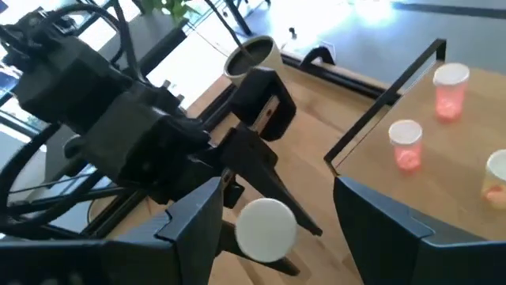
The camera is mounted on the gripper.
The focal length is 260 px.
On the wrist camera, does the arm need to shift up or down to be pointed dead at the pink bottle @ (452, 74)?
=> Up.
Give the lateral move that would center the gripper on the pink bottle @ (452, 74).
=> Right by 17.2 cm.
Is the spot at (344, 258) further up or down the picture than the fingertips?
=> Down.
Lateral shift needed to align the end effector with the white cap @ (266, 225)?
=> Left by 0.7 cm.
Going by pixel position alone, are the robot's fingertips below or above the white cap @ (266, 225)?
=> Above.
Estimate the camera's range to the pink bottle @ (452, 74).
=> 23.8 cm.
